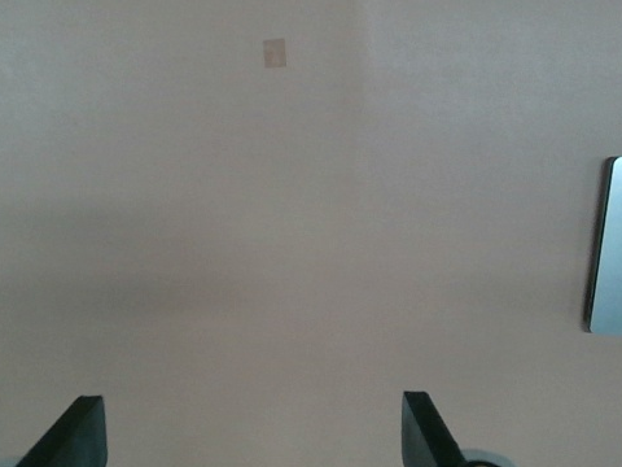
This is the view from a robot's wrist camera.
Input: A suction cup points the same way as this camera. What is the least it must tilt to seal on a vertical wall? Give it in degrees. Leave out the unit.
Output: 78
